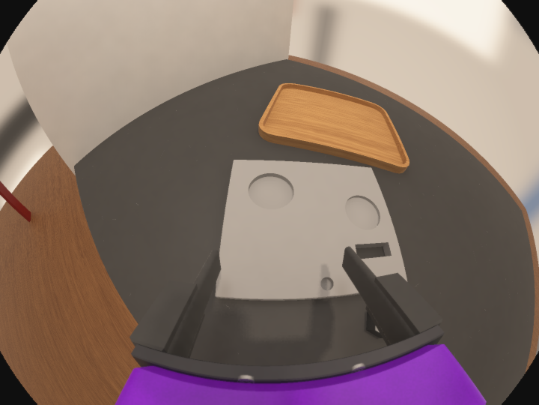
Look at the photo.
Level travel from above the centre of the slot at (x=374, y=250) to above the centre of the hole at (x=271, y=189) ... 0.126 m
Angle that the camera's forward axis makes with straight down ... 35°
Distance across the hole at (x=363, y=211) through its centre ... 0.045 m
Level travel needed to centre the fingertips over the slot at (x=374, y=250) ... 0.099 m
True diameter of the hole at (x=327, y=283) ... 0.012 m
